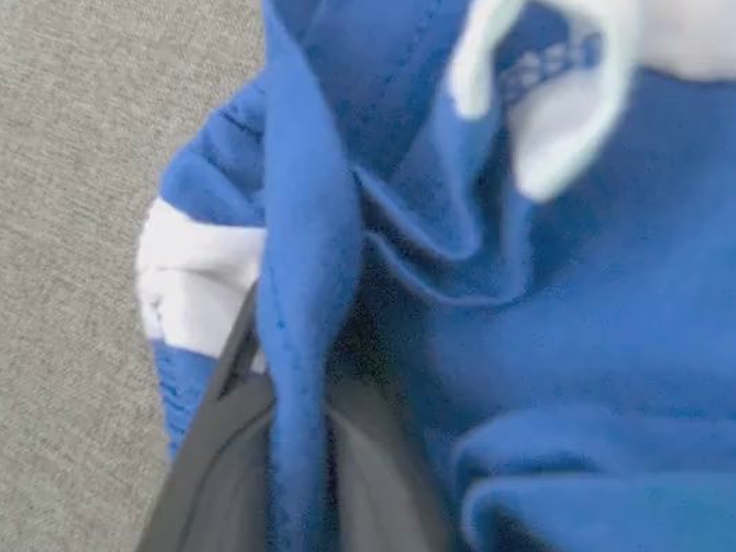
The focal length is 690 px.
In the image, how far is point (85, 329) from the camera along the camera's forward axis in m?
0.147

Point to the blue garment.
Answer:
[671, 264]

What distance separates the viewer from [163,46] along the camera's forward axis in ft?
0.513

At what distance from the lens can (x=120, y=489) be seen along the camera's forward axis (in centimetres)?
14.1

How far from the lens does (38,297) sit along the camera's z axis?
0.152 metres

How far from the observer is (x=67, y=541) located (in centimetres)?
14.3
